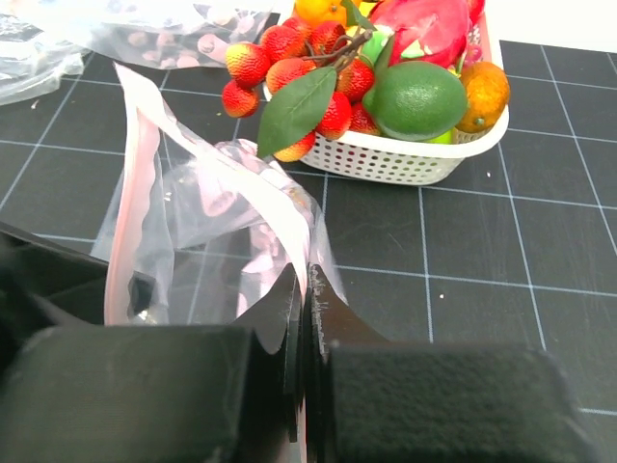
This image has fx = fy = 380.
### If the image were rotated 90 degrees counterclockwise, would the glossy green round fruit @ [419, 96] be above or below the smooth green leaf?
above

### To look directly at the pink dragon fruit @ [429, 29], should a person facing the camera head-on turn right or left?
left

### A horizontal scan of the image sees the glossy green round fruit @ [419, 96] before the smooth green leaf. At which edge, left or right, does the scan finish?
left

### Sliding the pink dragon fruit @ [429, 29] straight sideways out of the frame, which way is the longer trip, right or left?
left

